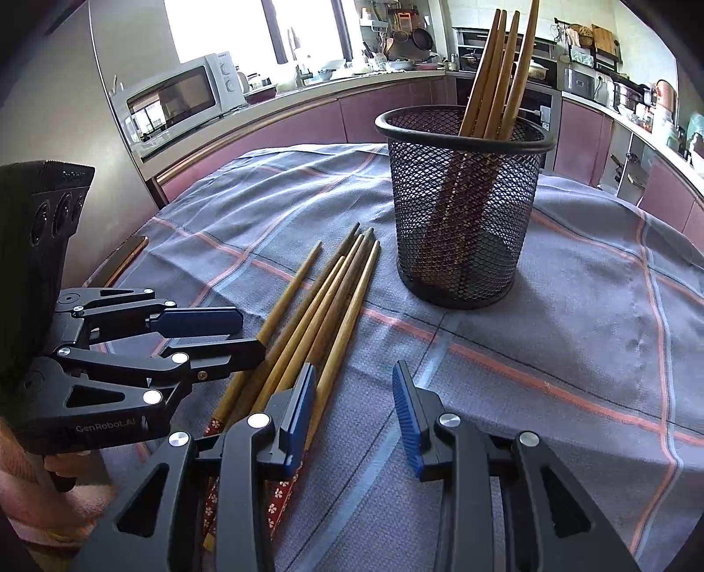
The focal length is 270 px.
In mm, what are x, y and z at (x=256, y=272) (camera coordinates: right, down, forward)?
(-76, -25, 201)

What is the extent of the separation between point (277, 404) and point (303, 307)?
85 mm

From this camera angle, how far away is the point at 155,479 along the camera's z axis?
0.046 metres

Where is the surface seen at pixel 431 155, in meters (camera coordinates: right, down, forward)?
(0.031, -0.059, 0.092)

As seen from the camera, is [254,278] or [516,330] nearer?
[516,330]

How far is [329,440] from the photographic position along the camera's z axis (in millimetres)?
115

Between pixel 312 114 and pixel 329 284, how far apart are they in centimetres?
87.8

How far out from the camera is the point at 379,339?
0.146m

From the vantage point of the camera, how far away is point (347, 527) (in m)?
0.087

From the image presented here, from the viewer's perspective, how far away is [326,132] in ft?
2.784

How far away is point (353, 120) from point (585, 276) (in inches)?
43.37

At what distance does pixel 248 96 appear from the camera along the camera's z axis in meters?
0.748

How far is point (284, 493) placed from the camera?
0.319ft

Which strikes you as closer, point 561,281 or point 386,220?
point 561,281

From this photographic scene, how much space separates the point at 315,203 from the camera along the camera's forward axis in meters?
0.247

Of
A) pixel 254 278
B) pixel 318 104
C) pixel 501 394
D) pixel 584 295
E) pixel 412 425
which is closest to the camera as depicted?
pixel 412 425

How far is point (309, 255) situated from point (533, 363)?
0.543 ft
